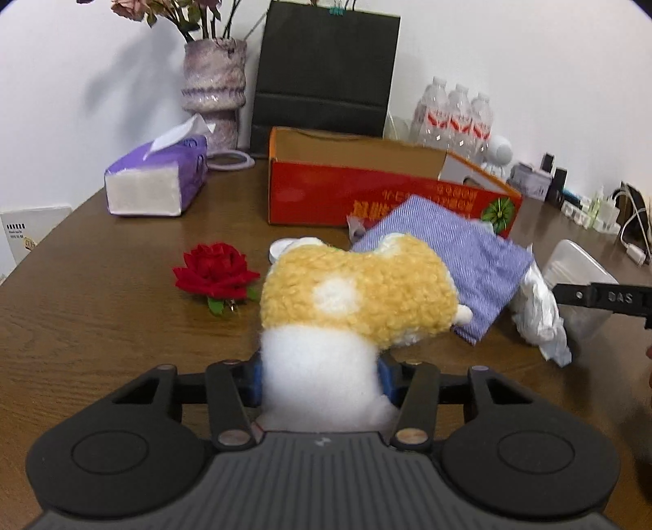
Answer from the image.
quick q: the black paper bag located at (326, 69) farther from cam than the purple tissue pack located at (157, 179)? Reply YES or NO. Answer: YES
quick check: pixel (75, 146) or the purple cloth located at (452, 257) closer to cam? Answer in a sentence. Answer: That would be the purple cloth located at (452, 257).
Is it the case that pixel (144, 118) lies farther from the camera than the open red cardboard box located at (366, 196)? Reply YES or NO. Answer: YES
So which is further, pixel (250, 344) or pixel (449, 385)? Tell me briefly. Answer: pixel (250, 344)
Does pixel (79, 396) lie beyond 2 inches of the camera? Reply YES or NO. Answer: YES
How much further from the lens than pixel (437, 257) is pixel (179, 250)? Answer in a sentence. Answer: My estimate is 4.7 inches.
